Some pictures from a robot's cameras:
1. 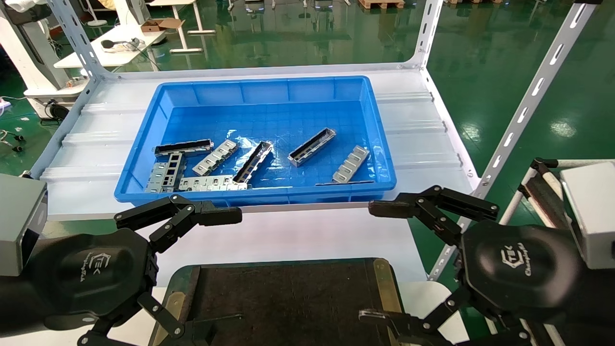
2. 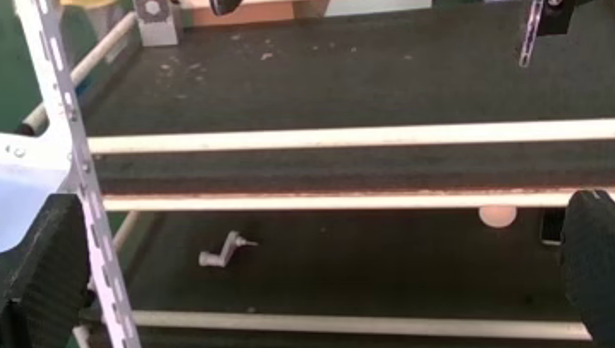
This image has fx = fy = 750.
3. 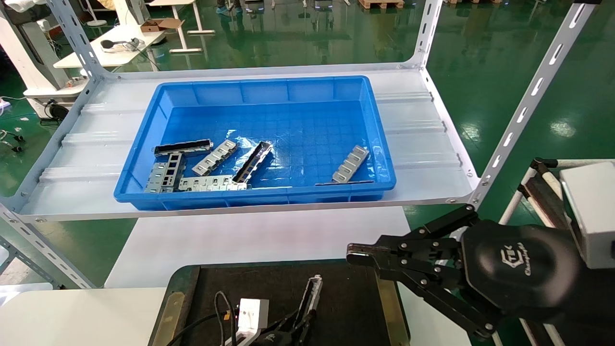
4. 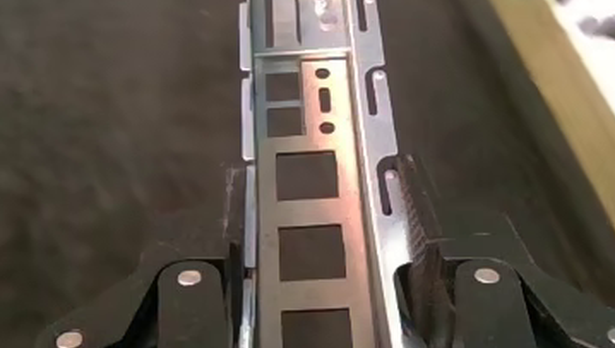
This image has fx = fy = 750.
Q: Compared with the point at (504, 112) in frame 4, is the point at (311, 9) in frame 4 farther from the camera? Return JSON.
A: {"answer": false}
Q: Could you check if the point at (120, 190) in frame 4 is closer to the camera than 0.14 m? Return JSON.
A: {"answer": false}
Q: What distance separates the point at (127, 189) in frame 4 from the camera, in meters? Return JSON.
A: {"answer_m": 0.24}
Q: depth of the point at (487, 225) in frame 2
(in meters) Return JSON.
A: {"answer_m": 1.85}
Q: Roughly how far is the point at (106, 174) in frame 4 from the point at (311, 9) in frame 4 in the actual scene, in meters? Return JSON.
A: {"answer_m": 0.09}
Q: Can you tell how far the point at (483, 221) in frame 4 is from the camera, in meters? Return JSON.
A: {"answer_m": 0.14}
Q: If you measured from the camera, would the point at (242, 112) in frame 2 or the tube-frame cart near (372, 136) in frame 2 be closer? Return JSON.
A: {"answer": "tube-frame cart near (372, 136) in frame 2"}
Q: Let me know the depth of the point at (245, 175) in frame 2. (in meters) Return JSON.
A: {"answer_m": 1.29}
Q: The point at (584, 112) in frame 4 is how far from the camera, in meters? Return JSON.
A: {"answer_m": 0.34}
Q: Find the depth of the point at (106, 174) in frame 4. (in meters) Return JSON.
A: {"answer_m": 0.24}
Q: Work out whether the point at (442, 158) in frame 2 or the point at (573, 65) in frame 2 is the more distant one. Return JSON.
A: {"answer": "point at (573, 65) in frame 2"}
